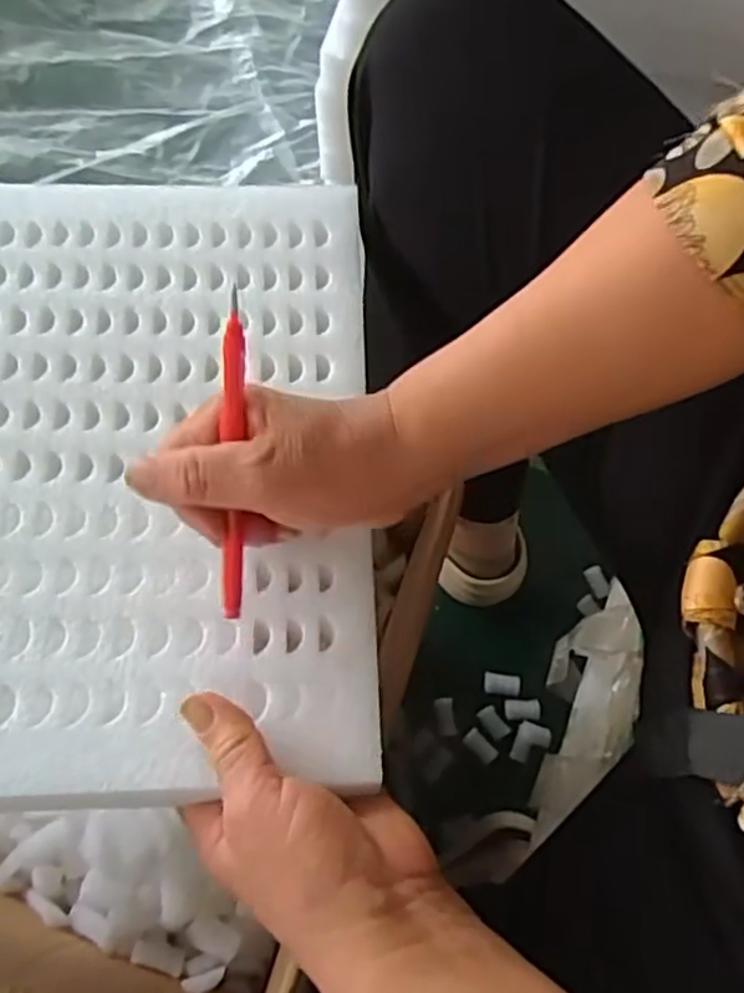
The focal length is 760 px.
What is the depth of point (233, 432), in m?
0.30
